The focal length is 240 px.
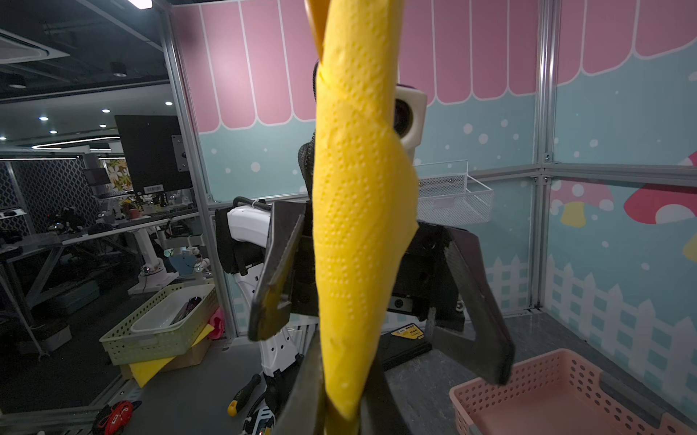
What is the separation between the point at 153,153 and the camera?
0.773 m

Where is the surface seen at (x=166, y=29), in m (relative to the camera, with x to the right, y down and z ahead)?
(-0.458, -0.436, 0.633)

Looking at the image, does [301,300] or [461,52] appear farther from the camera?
[461,52]

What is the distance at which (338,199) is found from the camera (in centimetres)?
5.8

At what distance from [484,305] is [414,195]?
0.071m

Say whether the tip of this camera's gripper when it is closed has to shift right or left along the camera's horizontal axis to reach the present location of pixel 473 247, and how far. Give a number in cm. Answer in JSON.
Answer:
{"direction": "right", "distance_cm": 7.5}

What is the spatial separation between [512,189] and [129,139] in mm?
1181

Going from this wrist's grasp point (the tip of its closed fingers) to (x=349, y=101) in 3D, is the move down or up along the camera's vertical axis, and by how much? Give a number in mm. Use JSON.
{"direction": "up", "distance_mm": 72}

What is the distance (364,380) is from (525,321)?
0.894 meters

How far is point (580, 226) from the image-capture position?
2.174 ft

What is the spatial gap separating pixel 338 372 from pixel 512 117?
88.4 centimetres

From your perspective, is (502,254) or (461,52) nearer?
(461,52)

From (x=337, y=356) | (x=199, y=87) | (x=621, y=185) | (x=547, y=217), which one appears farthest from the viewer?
(x=547, y=217)

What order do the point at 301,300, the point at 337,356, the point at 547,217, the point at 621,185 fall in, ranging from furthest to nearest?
the point at 547,217 → the point at 621,185 → the point at 301,300 → the point at 337,356

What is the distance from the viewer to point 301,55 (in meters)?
0.681

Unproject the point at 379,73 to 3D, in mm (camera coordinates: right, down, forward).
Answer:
(8, -27, 52)

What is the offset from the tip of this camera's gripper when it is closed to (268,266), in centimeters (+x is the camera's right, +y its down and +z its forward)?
(-2.9, -2.9, 0.4)

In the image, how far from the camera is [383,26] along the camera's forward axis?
5.0 cm

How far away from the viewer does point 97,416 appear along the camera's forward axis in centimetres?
55.4

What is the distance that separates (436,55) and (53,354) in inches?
134.44

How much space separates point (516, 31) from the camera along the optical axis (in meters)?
0.679

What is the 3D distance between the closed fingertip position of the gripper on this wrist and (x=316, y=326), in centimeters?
79.7

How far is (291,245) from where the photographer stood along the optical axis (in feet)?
0.371

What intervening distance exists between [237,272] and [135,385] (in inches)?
21.01

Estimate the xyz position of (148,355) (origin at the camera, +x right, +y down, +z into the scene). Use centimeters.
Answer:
(-52.0, 37.1, 65.3)

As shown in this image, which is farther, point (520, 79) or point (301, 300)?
point (520, 79)

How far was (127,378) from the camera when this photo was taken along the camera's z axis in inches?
26.68
